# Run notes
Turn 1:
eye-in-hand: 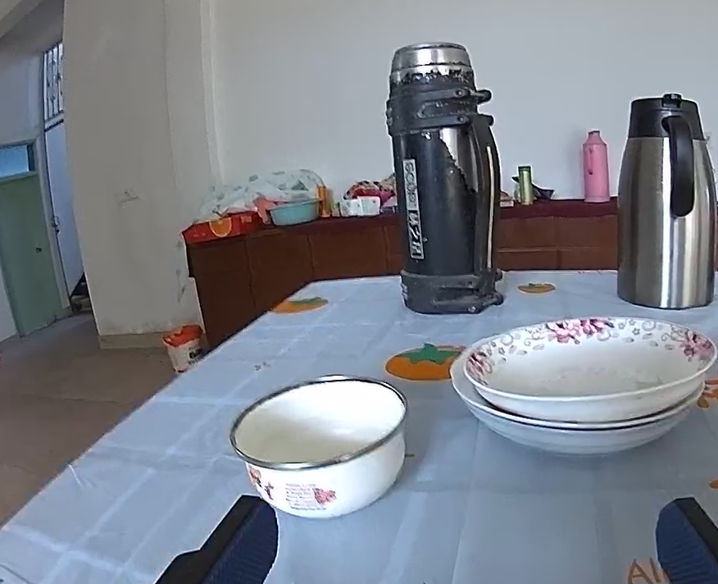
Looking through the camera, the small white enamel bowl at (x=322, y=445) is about 32.1 cm away.
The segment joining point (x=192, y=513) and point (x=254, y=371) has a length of 22.9 cm.
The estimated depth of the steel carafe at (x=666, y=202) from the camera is 48.8 cm.
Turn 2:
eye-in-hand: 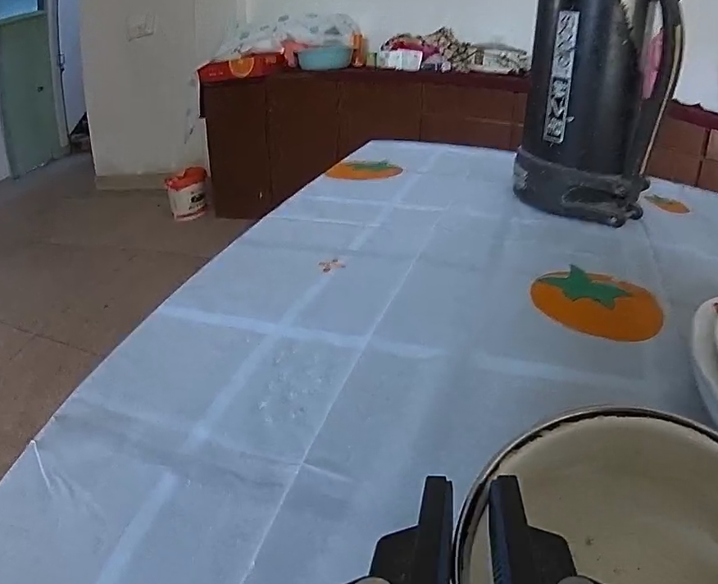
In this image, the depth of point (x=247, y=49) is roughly 225.6 cm.
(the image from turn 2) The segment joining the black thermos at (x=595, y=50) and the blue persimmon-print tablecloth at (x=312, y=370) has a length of 33.4 cm.
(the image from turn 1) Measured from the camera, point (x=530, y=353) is 37.5 cm away.
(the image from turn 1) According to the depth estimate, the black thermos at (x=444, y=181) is 56.3 cm from the camera.
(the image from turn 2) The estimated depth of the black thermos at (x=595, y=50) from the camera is 34.9 cm.
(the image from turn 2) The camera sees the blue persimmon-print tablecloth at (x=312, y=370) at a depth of 25.2 cm.
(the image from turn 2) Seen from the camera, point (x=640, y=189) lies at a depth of 40.1 cm.
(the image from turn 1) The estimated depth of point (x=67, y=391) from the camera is 297.9 cm.
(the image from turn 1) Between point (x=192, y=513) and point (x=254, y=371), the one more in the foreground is point (x=192, y=513).
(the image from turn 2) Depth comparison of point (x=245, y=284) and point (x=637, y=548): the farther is point (x=245, y=284).
